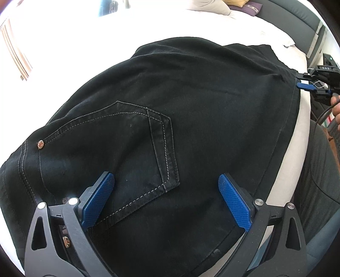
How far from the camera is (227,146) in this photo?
14.4cm

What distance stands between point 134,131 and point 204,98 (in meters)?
0.097

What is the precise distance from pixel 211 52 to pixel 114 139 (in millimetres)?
206

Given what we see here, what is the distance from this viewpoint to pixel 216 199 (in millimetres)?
126

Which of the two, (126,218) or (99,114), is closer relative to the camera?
(126,218)

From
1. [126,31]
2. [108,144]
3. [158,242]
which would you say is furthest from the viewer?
[126,31]

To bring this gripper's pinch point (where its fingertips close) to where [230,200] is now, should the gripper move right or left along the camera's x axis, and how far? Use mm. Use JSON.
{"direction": "right", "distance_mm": 53}

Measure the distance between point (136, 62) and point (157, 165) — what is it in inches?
5.63

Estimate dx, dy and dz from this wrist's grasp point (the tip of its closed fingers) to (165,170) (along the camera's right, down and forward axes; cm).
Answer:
(-0.1, -0.3, 0.1)

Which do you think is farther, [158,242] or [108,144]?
[108,144]

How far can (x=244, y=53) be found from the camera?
0.199 metres

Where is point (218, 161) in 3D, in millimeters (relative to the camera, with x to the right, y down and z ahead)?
(57, 25, 139)

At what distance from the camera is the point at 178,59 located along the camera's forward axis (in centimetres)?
17.0

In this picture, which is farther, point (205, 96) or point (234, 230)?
point (205, 96)

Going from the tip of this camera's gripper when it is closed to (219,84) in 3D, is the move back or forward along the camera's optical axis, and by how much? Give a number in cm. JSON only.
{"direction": "forward", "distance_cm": 4.0}

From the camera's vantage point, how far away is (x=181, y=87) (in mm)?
167

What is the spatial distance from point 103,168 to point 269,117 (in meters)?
0.236

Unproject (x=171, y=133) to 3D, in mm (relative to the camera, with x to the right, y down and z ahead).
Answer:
(5, -6, 145)

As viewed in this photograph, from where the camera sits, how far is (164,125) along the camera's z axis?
0.147 meters

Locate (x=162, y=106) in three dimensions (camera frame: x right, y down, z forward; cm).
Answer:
(-0.6, -3.9, 15.5)

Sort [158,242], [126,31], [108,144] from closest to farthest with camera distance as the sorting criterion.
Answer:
[158,242] → [108,144] → [126,31]

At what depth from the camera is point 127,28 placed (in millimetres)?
355

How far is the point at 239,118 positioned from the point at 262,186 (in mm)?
91

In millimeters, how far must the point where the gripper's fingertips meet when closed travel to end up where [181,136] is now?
43

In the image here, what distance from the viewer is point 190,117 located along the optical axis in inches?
5.99

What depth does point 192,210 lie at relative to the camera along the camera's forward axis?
12.1 cm

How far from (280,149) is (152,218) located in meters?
0.187
